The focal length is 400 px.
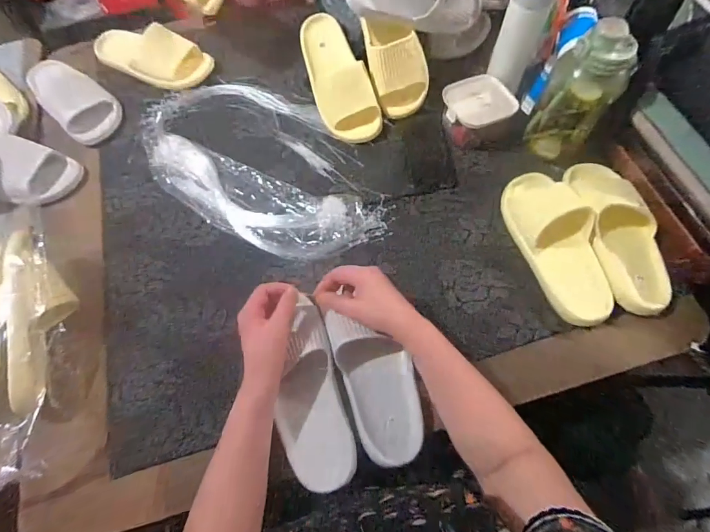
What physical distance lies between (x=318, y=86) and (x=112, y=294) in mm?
504

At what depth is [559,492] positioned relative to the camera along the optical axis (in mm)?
383

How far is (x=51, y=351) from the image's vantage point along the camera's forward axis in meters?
0.541

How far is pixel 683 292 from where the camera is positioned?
60.9 centimetres

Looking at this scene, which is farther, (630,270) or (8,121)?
(8,121)

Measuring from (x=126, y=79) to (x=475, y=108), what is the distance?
26.96 inches

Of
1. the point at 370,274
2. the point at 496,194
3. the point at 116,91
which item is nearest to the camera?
the point at 370,274

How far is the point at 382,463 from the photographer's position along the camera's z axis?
0.490m

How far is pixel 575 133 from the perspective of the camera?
25.67 inches

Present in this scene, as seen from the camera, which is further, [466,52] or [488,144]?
[466,52]

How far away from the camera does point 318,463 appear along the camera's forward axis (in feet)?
1.629

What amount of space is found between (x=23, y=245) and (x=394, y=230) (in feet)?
1.756

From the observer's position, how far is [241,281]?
0.669 m

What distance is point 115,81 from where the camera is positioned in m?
0.795

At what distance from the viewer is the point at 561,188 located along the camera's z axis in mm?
647

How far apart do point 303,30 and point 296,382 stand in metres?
0.638

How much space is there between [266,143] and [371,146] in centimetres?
19.6

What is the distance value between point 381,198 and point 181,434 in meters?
0.468

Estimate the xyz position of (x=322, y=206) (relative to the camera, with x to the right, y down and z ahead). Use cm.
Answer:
(-5.5, -9.9, 65.7)

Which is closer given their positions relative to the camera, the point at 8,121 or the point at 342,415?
the point at 342,415

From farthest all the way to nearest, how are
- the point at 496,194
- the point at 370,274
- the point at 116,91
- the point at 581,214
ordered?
the point at 116,91 > the point at 496,194 > the point at 581,214 > the point at 370,274

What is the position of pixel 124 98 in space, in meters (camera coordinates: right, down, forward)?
(-0.452, -0.328, 0.771)

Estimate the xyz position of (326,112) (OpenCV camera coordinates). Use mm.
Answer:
(-53, -281, 728)
